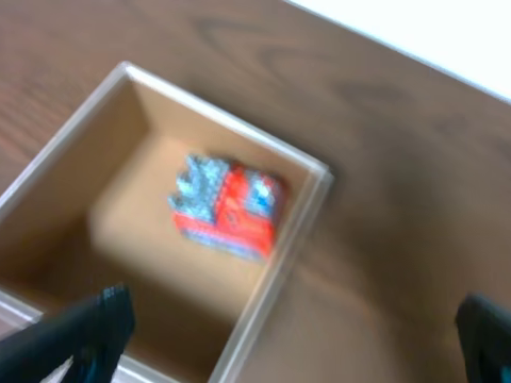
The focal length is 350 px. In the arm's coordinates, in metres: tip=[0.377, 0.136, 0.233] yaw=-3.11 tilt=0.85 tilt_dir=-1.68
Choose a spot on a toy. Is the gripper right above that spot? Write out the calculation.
Toy: pixel (227, 201)
Spot straight below the gripper: (252, 333)
Offset right in the picture ≈ -0.029 m
Offset up in the picture ≈ 0.099 m
Picture right, in the arm's axes = (cos(yaw), sin(yaw)) = (cos(-3.11), sin(-3.11)) = (-1.000, -0.032)
Picture up, in the arm's axes = (-sin(yaw), cos(yaw)) = (0.032, -1.000)
Move = offset right · picture right + offset up · picture up = -0.029 · (-1.000, -0.032) + 0.099 · (0.032, -1.000) = (0.032, -0.098) m
Goal = tip + move = (0.377, 0.136) + (0.032, -0.098) = (0.409, 0.038) m
Length of the move = √(0.032² + (-0.098)²) = 0.103 m
Lined up (within 0.02 m)? 0.103 ≥ 0.02, so no
